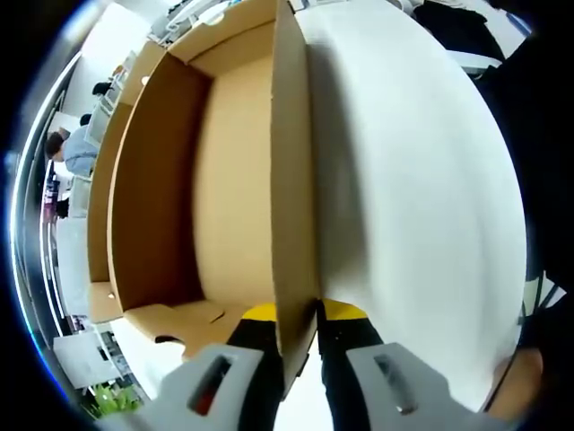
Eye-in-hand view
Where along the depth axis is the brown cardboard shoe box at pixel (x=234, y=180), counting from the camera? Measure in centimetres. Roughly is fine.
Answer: 17 centimeters.
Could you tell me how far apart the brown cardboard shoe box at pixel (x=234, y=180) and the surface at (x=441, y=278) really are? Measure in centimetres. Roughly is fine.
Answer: 20 centimeters.
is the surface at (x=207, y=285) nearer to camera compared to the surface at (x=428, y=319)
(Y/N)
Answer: N.
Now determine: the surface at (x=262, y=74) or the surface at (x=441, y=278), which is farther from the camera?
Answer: The surface at (x=262, y=74).
